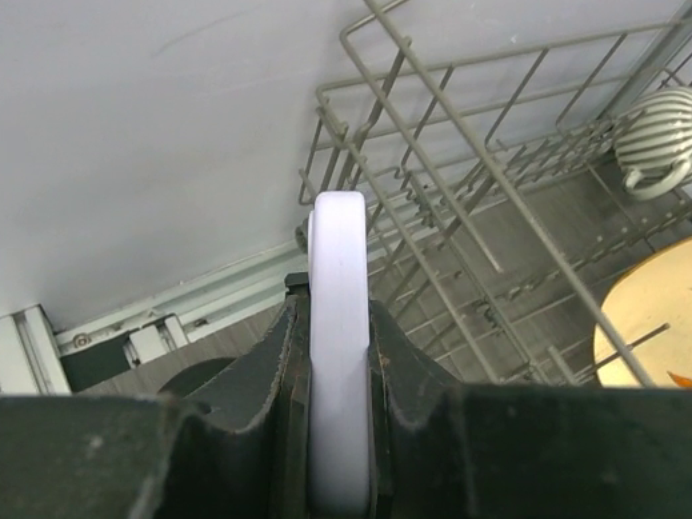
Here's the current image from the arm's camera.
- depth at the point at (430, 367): 9.7 cm
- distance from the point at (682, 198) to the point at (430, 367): 62.5 cm
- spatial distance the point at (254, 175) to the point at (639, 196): 38.6 cm
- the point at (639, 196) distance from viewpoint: 52.3 cm
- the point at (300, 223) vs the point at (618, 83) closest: The point at (300, 223)
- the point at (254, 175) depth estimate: 40.5 cm
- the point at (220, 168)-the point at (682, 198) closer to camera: The point at (220, 168)
